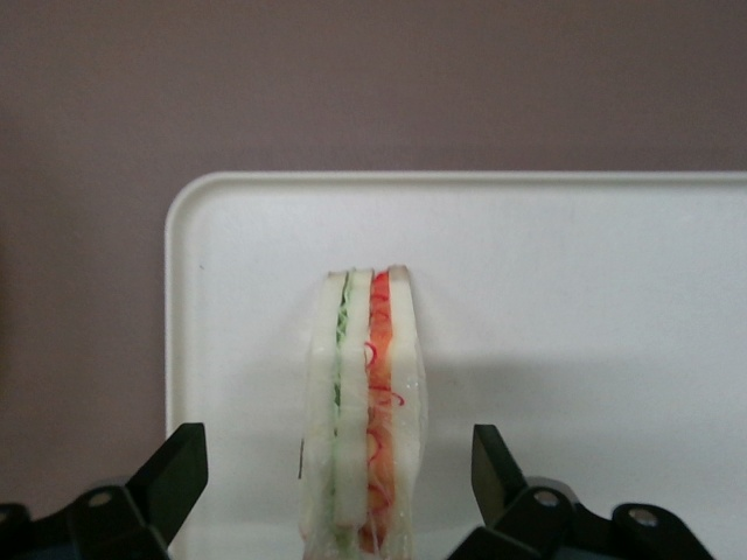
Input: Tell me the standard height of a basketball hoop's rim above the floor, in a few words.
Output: 10 feet (about 3.05 m)
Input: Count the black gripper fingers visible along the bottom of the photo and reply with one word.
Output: Two
Input: how far is the sandwich at (365,410) away from the gripper tips
Output: approx. 0.9 in
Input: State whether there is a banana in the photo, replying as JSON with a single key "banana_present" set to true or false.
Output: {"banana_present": false}
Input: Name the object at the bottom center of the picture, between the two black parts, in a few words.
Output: A wrapped sandwich
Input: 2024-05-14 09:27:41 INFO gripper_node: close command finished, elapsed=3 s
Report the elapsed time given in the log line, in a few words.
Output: 3 s
